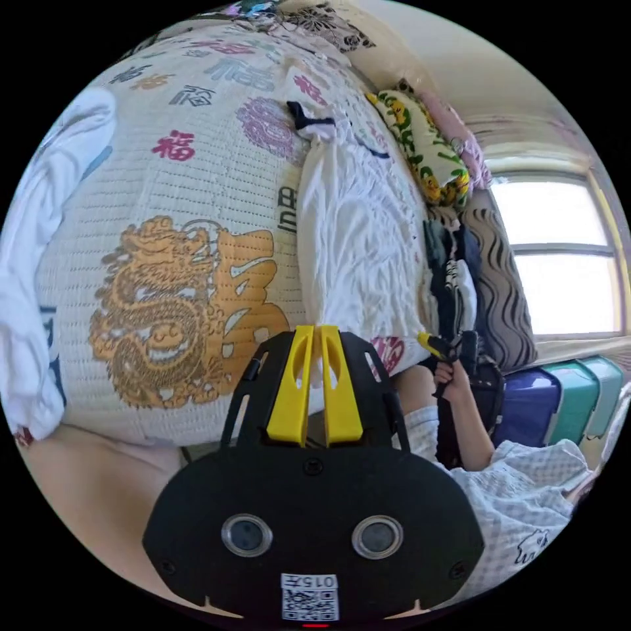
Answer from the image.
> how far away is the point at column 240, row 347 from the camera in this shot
That's 23 centimeters.
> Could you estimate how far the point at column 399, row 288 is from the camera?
Roughly 60 centimeters.
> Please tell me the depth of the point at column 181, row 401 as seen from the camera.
It's 17 centimeters away.
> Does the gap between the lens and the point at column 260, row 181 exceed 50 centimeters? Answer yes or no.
no
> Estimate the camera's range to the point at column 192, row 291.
Somewhere near 19 centimeters.
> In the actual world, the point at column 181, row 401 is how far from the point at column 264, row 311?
Roughly 17 centimeters in a straight line.
